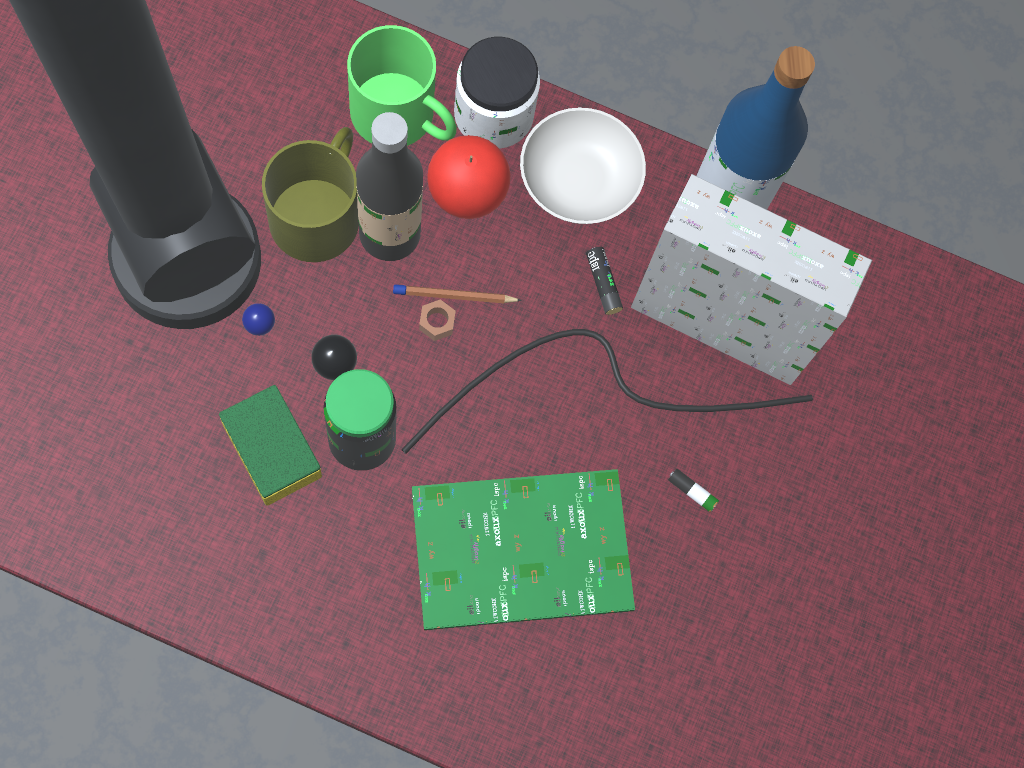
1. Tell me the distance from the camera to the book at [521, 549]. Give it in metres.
1.5 m.
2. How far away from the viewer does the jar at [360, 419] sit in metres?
1.4 m.
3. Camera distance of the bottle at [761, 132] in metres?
1.4 m.
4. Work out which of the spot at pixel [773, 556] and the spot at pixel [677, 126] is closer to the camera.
The spot at pixel [773, 556].
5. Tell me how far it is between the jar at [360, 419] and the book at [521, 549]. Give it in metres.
0.2 m.
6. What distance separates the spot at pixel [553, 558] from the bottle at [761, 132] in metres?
0.4 m.
